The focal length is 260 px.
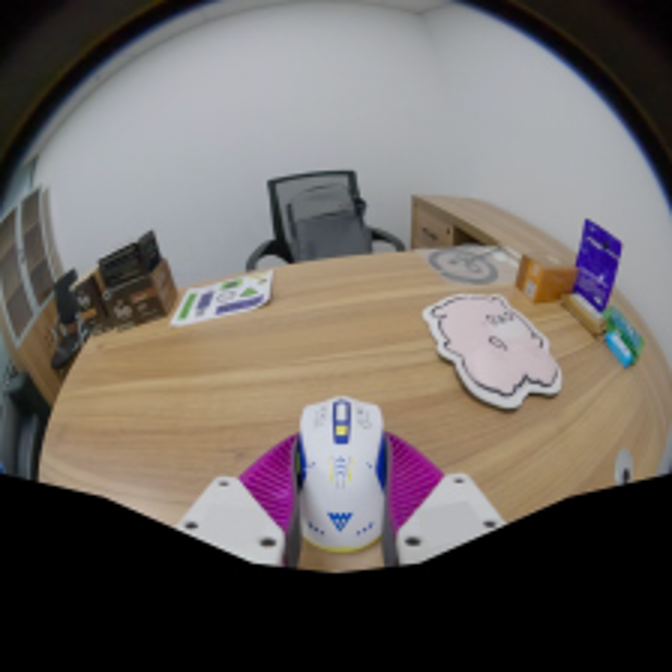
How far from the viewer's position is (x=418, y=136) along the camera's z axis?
1198mm

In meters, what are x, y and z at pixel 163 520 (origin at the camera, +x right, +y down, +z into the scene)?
(-0.171, 0.184, 0.160)

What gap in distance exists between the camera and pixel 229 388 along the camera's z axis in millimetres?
297

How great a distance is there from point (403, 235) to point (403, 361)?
153.4 cm

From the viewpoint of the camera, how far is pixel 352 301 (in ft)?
1.386

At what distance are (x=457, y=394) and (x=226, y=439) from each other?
25.4 centimetres

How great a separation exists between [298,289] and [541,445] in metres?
0.444

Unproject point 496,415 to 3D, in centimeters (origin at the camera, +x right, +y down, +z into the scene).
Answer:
(17.2, 8.7, 23.5)

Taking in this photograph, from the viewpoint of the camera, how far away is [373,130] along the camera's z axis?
3.834 ft

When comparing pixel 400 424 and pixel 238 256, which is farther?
pixel 238 256

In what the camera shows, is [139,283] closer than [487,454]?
No

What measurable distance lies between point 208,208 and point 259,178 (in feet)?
1.196

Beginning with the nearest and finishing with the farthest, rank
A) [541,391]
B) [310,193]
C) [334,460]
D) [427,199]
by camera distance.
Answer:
1. [334,460]
2. [541,391]
3. [310,193]
4. [427,199]

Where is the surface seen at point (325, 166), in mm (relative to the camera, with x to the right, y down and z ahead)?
(-64, -980, 1298)

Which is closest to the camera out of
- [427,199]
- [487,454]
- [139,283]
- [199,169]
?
[487,454]

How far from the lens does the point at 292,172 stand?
129.6 cm

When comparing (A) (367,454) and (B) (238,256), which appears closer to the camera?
(A) (367,454)

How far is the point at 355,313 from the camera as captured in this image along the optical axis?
395mm

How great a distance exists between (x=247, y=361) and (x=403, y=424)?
0.690 feet

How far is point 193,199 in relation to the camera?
1.270 m

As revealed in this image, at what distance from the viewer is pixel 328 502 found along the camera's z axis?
11.7cm

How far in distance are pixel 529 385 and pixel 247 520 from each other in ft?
1.022

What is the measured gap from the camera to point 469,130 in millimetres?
1119
